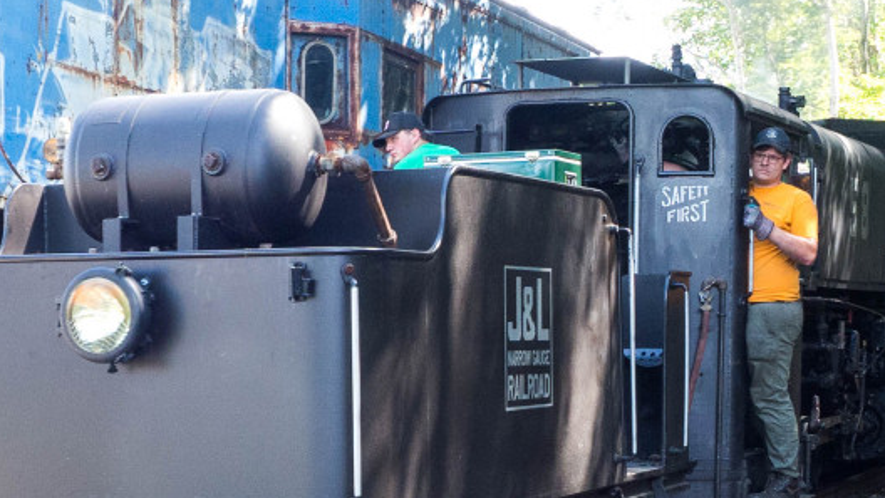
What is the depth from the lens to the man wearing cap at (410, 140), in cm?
590.2
